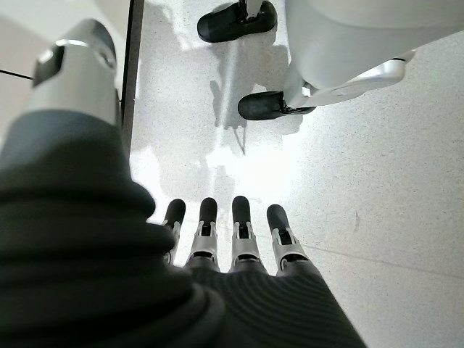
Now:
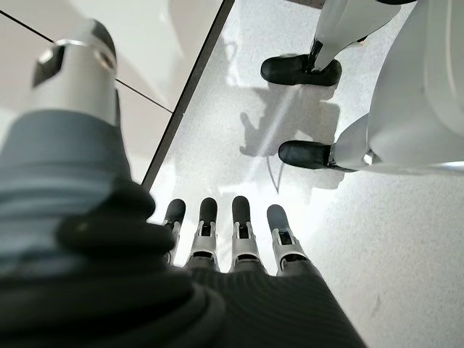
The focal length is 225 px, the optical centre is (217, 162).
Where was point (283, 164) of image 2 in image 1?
[245, 121]
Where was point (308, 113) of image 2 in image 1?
[256, 65]
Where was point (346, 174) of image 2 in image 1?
[304, 115]
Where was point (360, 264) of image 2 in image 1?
[335, 191]
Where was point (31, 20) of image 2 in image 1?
out of view
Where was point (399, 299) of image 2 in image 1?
[374, 210]
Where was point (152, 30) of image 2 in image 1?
[63, 14]
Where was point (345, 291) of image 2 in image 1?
[327, 218]
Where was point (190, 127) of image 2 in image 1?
[145, 111]
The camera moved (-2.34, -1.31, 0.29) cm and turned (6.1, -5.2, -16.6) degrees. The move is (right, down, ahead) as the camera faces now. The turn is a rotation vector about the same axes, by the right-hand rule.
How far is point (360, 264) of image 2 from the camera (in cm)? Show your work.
In image 1: (335, 191)
Lens distortion: too large to triangulate
Estimated depth ≈ 54.2 cm
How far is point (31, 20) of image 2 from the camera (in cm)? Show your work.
In image 1: out of view, so can't triangulate
Estimated depth ≈ 25.5 cm
